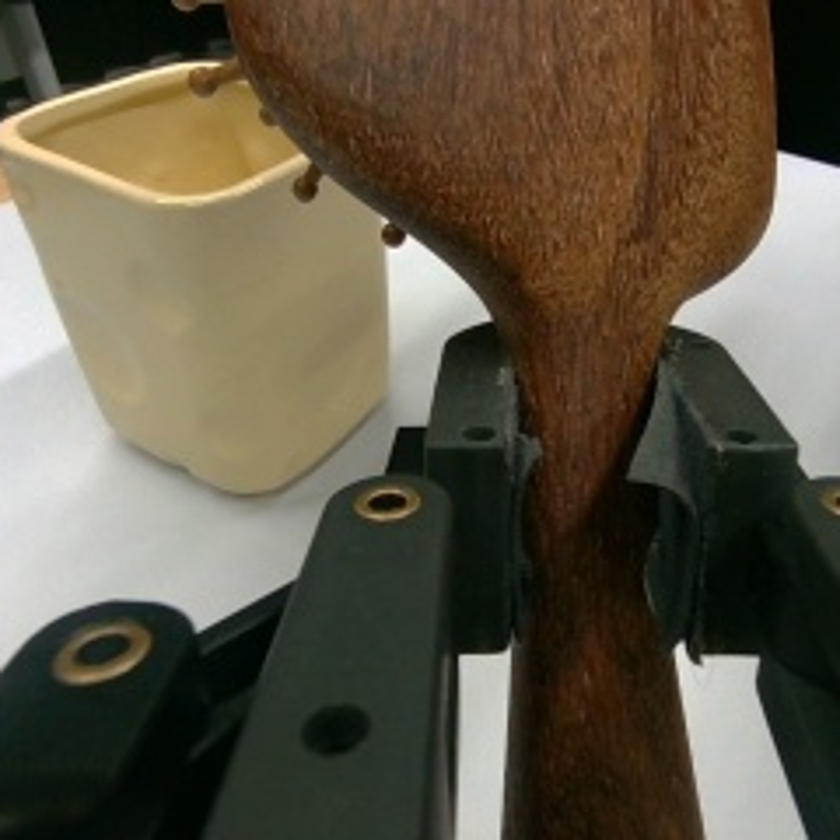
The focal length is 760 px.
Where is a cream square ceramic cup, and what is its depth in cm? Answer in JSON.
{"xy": [211, 278], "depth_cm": 18.8}
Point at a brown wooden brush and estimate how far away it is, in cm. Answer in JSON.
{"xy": [544, 127], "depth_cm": 9.3}
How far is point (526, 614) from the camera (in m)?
0.093
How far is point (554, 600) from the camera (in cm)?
9.3
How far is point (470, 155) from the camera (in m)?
0.093
